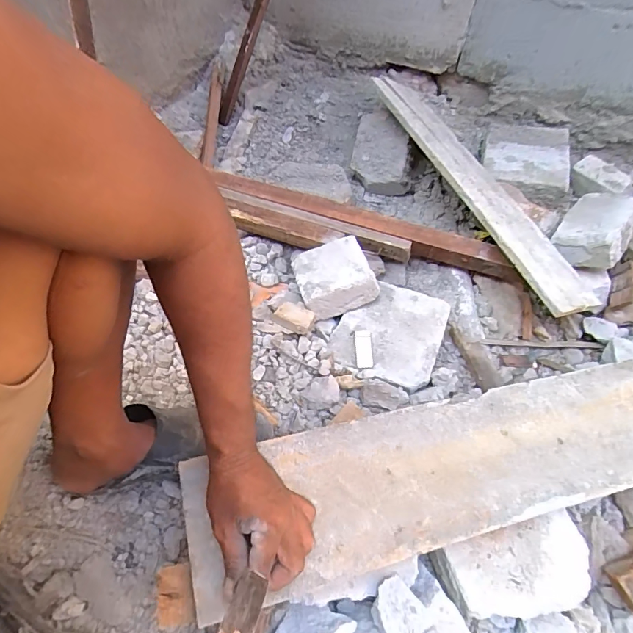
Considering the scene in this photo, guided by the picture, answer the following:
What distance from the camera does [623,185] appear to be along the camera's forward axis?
989 millimetres

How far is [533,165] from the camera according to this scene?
3.280 ft

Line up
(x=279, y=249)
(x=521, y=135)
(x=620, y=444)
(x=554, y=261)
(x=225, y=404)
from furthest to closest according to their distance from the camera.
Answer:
(x=521, y=135), (x=279, y=249), (x=554, y=261), (x=620, y=444), (x=225, y=404)

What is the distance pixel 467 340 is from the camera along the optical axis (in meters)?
0.822

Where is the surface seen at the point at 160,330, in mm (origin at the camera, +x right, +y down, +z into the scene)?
(-280, 24, 743)

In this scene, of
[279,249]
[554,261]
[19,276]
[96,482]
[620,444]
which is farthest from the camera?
[279,249]

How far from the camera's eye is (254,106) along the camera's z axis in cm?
120.8

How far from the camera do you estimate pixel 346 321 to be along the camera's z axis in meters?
0.808

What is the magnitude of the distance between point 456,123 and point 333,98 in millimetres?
353

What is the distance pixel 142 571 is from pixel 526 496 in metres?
0.508

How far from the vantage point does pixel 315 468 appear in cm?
51.4

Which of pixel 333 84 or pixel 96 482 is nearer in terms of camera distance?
pixel 96 482

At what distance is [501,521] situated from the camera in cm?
50.9

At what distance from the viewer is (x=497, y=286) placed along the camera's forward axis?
0.900m

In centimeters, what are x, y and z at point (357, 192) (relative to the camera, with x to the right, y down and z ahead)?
(10.3, -31.3, 104.8)

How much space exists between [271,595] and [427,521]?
0.648ft

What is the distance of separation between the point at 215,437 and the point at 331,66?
1178mm

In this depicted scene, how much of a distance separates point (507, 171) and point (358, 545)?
3.010 ft

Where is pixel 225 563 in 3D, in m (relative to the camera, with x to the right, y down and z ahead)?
(-0.094, 0.253, 0.424)

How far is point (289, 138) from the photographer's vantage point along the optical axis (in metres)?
1.153

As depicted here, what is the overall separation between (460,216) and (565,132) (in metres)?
0.359

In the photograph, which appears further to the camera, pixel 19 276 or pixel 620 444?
pixel 620 444
